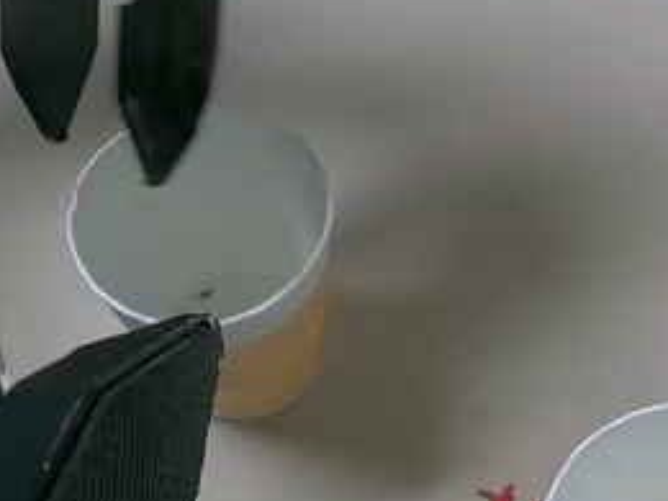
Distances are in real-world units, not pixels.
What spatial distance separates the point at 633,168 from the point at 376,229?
10.5 cm

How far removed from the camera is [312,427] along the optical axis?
0.338 m

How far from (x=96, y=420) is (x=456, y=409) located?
27.3cm

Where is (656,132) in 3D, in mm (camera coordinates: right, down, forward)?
(131, -48, 398)

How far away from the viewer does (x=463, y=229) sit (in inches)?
14.80

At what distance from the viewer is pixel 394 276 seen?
36.6cm

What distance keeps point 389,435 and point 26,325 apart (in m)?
0.130

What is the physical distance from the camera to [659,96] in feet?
1.341

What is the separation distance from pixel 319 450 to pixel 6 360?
0.110 meters

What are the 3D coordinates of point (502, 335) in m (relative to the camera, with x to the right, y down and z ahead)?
(0.060, 0.030, 0.353)

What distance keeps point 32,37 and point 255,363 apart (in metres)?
0.108

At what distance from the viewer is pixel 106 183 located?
0.937 ft

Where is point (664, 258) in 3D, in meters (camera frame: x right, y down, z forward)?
(0.123, 0.003, 0.367)

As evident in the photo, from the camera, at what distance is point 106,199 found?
28.8 cm

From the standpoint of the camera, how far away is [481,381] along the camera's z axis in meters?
0.344

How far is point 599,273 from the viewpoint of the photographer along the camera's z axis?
36.4 cm

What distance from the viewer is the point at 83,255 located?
0.888 ft
